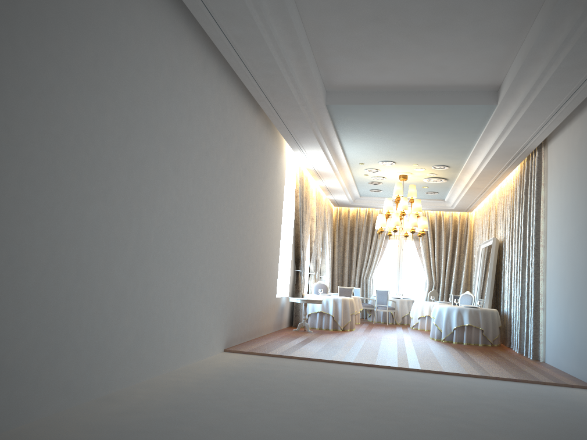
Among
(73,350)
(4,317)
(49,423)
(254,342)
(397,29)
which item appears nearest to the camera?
(4,317)

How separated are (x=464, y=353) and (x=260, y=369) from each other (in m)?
5.05

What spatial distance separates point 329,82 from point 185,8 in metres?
3.28

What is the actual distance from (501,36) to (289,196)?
287 inches

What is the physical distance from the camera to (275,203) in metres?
11.1

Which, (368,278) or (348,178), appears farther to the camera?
(368,278)

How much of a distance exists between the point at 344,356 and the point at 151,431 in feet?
16.4

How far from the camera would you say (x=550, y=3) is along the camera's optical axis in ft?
18.7

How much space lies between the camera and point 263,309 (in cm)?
1051

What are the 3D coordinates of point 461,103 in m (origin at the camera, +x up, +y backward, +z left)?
(1.97, -8.76, -2.86)

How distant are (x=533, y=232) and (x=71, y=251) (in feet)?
29.0

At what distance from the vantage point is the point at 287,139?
35.0 ft

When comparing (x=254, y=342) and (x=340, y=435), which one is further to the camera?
(x=254, y=342)

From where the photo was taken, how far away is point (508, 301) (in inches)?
474

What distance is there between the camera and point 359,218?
63.7 ft

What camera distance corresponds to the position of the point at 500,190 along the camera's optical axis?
13.7 metres

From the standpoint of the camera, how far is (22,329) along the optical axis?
3703 millimetres

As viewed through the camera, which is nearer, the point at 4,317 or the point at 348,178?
the point at 4,317

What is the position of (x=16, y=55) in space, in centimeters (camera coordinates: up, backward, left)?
(112, -352, 189)

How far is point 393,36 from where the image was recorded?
7.06m

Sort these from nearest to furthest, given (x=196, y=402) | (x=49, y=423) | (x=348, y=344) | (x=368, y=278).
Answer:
(x=49, y=423)
(x=196, y=402)
(x=348, y=344)
(x=368, y=278)

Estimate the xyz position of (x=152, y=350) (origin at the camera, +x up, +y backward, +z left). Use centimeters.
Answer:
(-145, -573, 157)

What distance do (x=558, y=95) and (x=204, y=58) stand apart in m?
5.02
